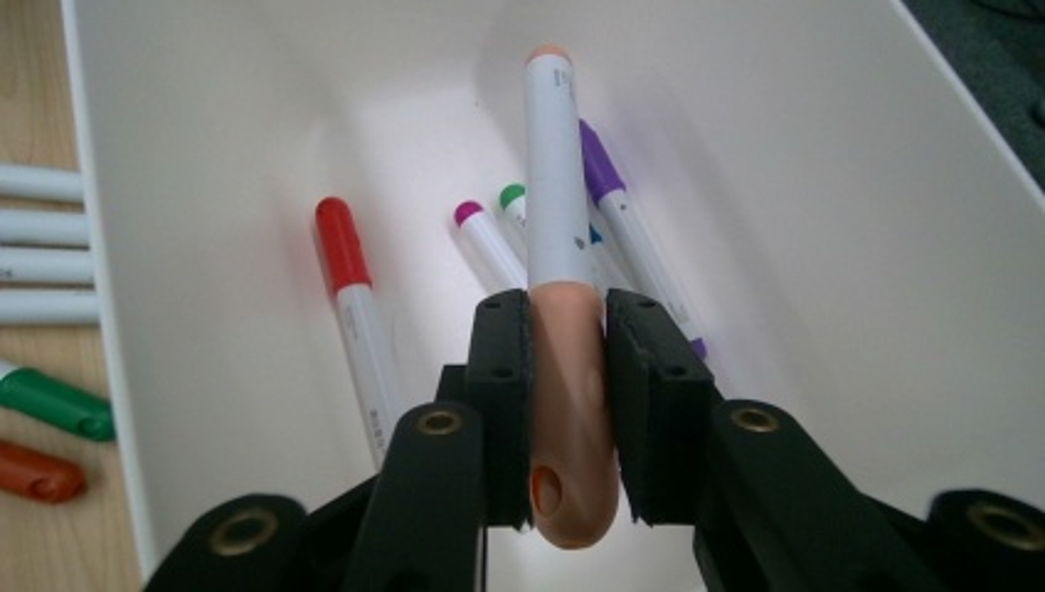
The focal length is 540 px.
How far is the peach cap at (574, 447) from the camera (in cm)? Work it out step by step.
Actual size ≈ 4.7 cm
Edges: (574, 284), (574, 546)
Size in the image = 546 − 284 = 262 px
Distance = focal length × actual size ÷ size in the image = 540 × 4.7 ÷ 262 = 9.7 cm
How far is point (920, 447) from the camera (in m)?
0.16
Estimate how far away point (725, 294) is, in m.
0.23
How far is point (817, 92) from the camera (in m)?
0.16
